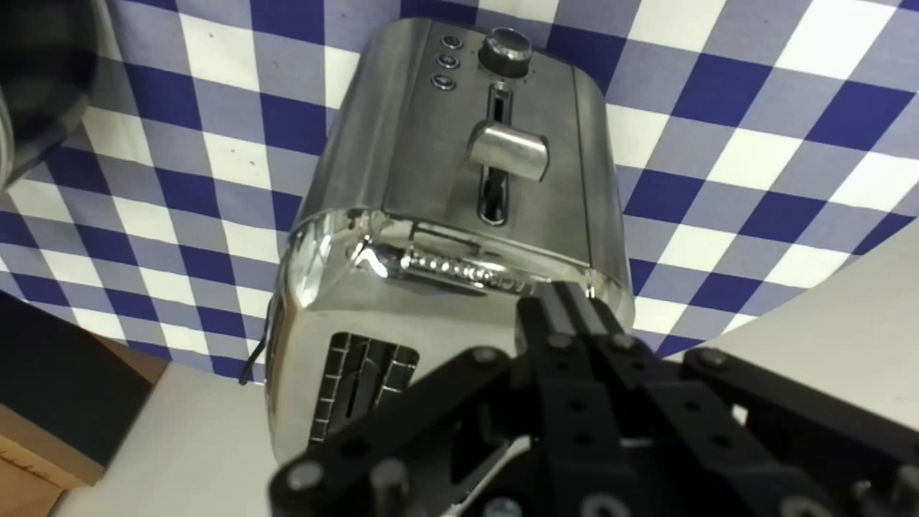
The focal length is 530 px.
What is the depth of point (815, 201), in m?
0.365
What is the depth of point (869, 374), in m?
0.571
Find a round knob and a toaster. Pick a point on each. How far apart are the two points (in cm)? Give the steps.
Round knob: at (505, 52), depth ≈ 25.5 cm
Toaster: at (461, 210), depth ≈ 19.7 cm
Difference in the image plane ≈ 8.5 cm
Depth difference = 25.5 − 19.7 = 5.8 cm
Distance = √(difference in the image plane² + depth difference²) = √(8.5² + 5.8²) = 10.3 cm
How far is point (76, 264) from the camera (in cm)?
48.7
